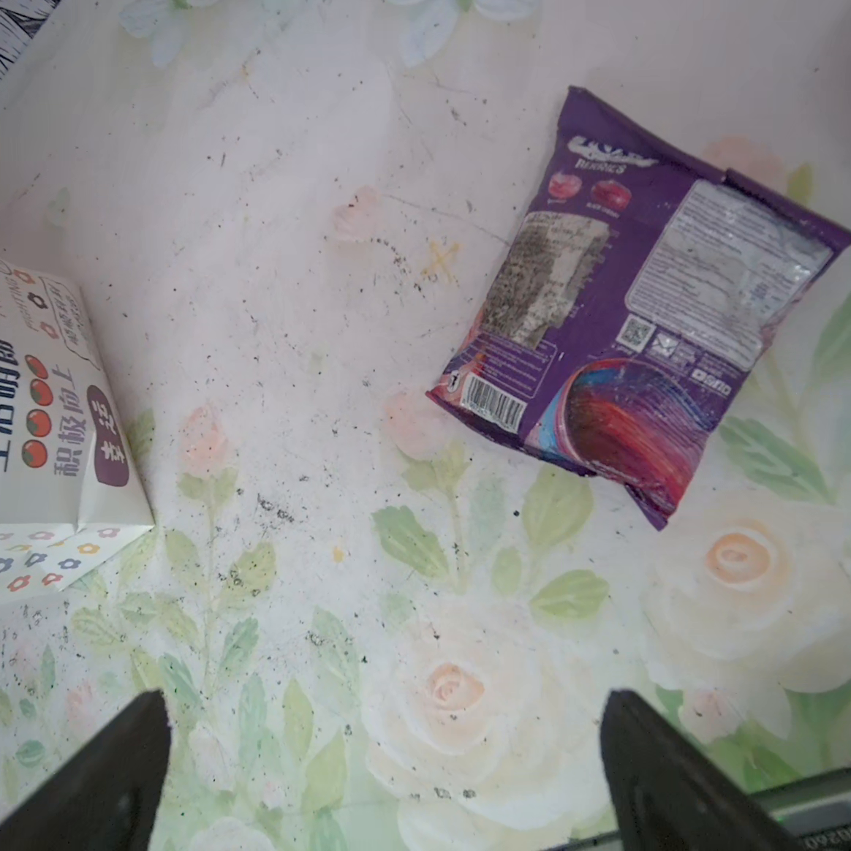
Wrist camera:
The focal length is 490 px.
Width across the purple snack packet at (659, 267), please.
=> 116 mm.
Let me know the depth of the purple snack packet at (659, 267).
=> 207 mm.
